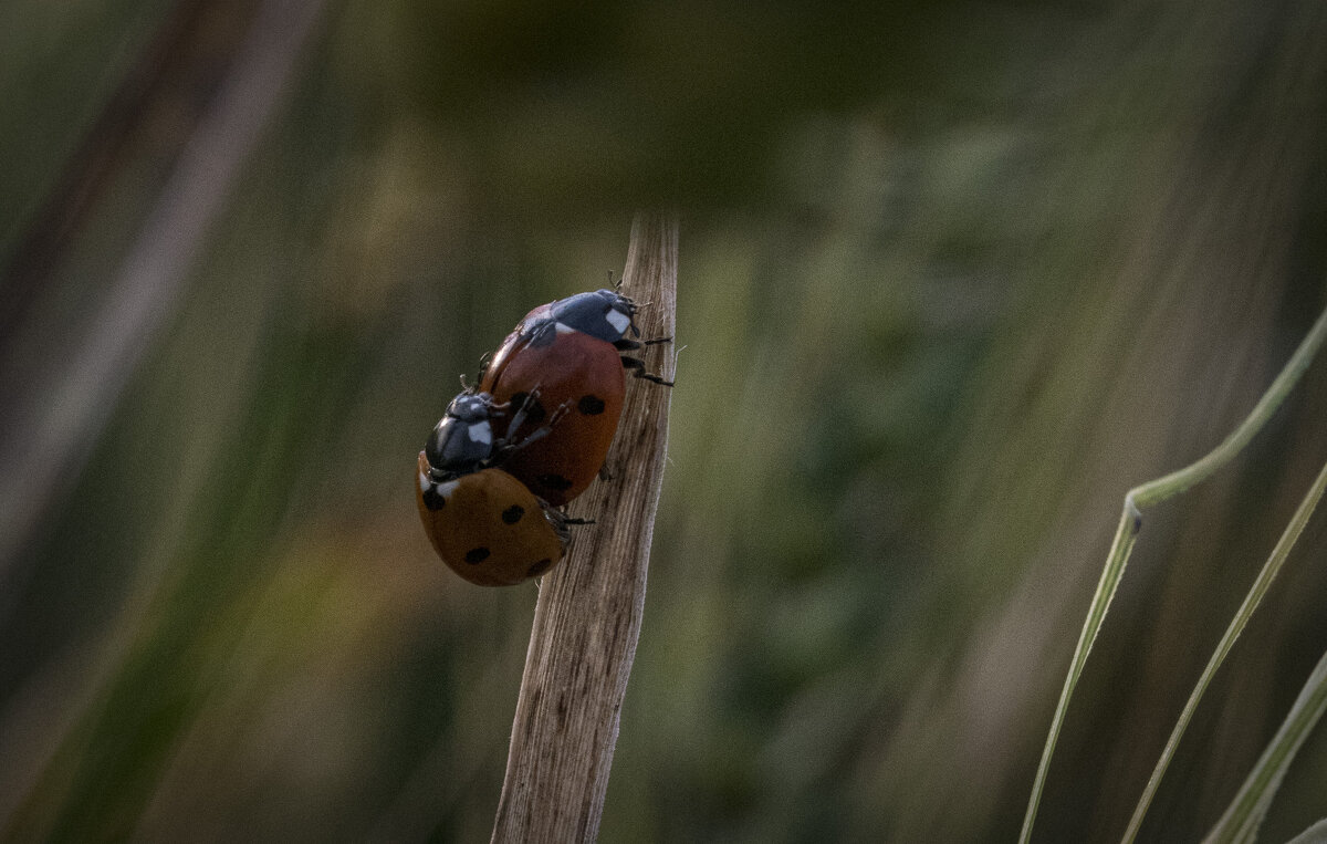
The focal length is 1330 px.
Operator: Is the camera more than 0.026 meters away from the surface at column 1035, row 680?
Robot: yes
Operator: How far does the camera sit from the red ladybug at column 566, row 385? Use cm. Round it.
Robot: 4 centimeters
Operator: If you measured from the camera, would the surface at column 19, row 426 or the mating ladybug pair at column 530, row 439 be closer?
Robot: the surface at column 19, row 426
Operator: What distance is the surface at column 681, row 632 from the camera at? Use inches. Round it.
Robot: 2 inches
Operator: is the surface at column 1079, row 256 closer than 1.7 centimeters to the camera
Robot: no
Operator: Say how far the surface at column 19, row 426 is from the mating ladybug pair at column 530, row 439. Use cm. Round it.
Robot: 2 centimeters
